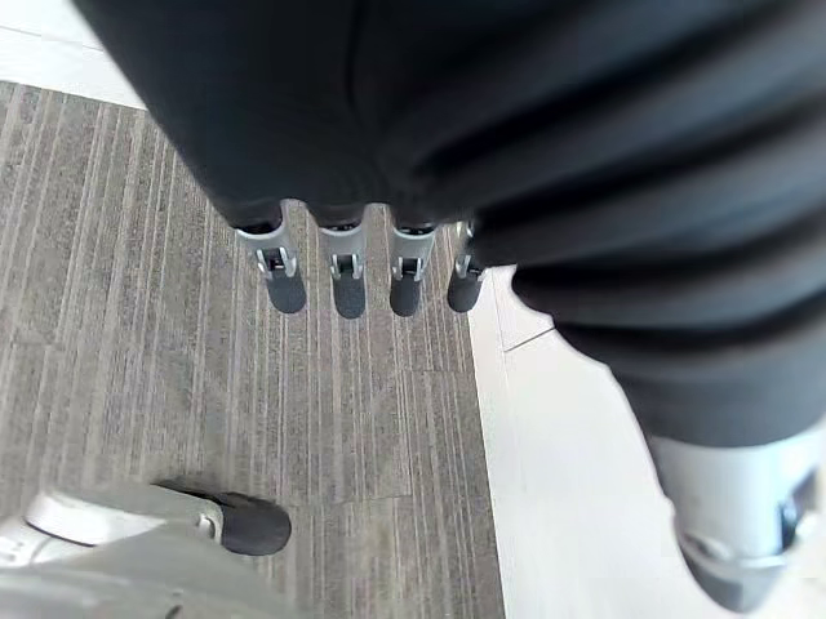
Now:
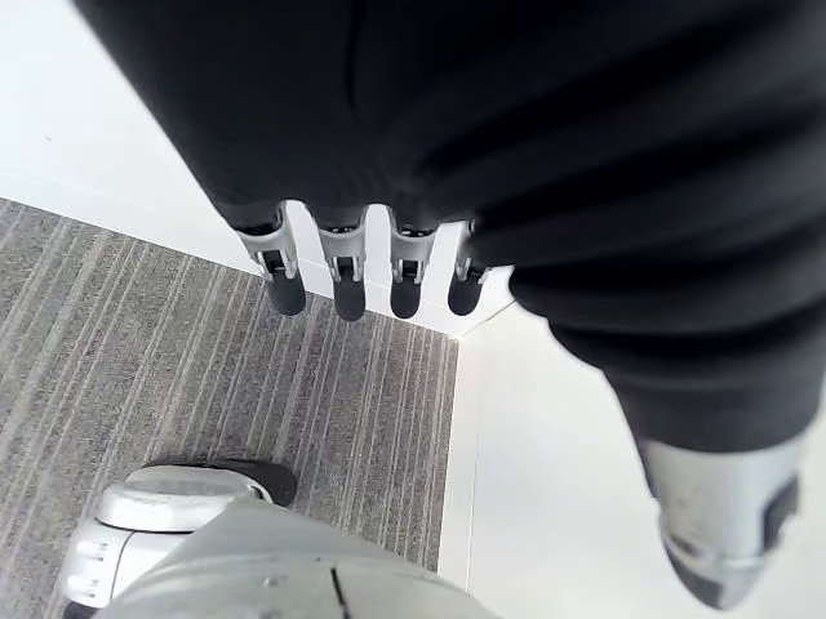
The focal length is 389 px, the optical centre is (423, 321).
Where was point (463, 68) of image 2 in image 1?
on the gripper
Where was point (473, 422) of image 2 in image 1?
hidden
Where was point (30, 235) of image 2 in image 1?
[80, 117]
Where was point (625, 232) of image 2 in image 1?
on the gripper
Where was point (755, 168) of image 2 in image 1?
on the gripper
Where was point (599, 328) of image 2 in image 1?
on the gripper
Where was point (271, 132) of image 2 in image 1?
on the gripper
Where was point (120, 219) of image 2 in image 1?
hidden
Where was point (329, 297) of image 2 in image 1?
hidden
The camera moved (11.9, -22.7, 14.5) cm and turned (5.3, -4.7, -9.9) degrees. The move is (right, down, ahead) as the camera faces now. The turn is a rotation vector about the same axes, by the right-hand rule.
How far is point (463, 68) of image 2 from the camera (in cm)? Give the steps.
Same point in image 1: it moves with the camera, so can't triangulate
Depth by eye ≈ 5.3 cm
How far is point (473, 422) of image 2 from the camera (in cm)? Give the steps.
Same point in image 1: hidden, so can't triangulate
Depth by eye ≈ 63.1 cm
